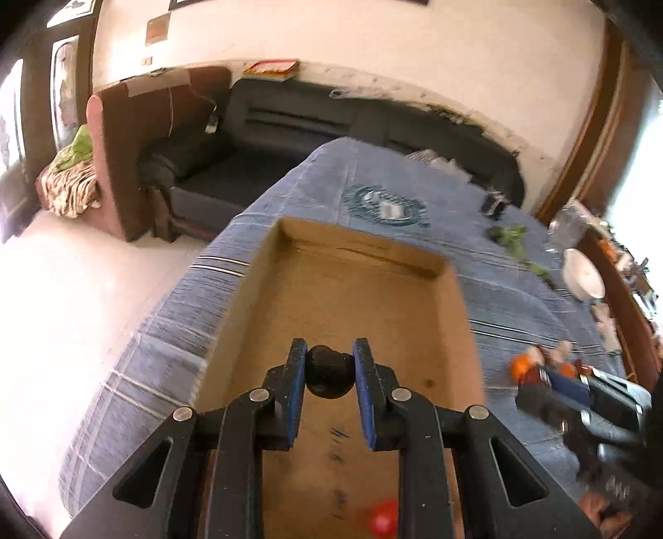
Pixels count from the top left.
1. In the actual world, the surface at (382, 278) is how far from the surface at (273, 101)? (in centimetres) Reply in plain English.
The distance separating the surface at (382, 278) and the surface at (273, 101) is roughly 136.2 centimetres.
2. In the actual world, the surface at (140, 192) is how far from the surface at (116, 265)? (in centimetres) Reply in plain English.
The distance separating the surface at (140, 192) and the surface at (116, 265) is roughly 41.8 centimetres.
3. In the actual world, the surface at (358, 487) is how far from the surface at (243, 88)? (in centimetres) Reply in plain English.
The distance separating the surface at (358, 487) and the surface at (243, 88) is roughly 168.7 centimetres.
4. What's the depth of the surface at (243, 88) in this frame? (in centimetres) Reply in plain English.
From the viewpoint of this photo, the surface at (243, 88) is 112.4 centimetres away.
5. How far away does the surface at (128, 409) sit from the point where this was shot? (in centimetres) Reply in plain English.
From the lens, the surface at (128, 409) is about 12.5 centimetres away.
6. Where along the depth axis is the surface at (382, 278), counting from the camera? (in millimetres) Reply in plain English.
The surface at (382, 278) is at a depth of 280 millimetres.
